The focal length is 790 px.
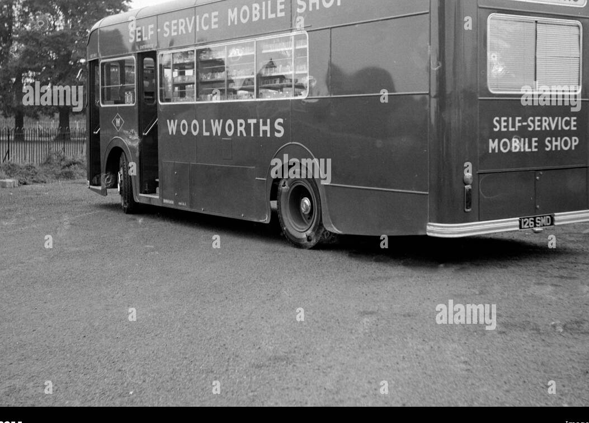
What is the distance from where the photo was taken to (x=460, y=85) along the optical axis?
8017 mm

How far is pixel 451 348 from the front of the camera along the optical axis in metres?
5.53

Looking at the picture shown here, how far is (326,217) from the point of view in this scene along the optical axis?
9.47 metres

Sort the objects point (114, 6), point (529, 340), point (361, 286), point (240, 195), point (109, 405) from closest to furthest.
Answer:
point (109, 405)
point (529, 340)
point (361, 286)
point (240, 195)
point (114, 6)

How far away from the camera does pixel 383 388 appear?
4682mm

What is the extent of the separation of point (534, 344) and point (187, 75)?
25.7ft

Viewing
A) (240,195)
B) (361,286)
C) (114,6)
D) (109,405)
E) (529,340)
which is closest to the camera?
(109,405)

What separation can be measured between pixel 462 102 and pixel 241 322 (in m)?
3.40

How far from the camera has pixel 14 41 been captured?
42.0 metres

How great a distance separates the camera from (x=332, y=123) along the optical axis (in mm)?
9274

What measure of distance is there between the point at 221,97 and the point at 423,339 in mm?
6411

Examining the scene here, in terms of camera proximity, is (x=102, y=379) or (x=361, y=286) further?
(x=361, y=286)

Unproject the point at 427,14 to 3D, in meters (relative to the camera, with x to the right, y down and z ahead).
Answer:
(1.37, -2.02, 8.07)

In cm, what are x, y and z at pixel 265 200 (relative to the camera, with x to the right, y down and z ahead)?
(-38, -15, 1049)

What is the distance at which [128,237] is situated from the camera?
1107cm

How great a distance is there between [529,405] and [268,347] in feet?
6.41

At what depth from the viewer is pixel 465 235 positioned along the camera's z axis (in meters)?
8.09

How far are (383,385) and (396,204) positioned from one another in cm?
398

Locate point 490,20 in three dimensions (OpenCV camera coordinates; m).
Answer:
(2.05, -1.99, 8.16)

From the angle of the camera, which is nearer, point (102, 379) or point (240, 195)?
point (102, 379)

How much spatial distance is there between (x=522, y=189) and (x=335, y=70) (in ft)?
8.30

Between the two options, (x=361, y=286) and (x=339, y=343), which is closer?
(x=339, y=343)

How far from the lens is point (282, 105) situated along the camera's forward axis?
10062 millimetres
